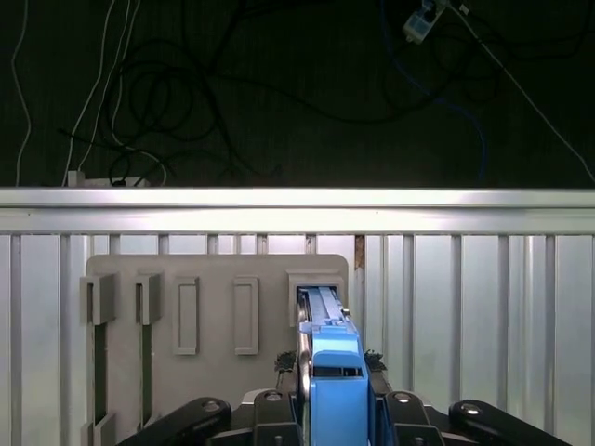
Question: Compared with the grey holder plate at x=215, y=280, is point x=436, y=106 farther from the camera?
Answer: Yes

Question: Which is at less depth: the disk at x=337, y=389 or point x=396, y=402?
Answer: Point x=396, y=402

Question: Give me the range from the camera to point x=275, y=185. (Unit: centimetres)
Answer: 113.5 cm

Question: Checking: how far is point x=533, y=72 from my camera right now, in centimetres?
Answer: 114.9 cm

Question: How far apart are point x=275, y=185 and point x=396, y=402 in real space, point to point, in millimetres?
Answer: 1048 mm

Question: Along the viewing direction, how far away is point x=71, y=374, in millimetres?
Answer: 295 mm

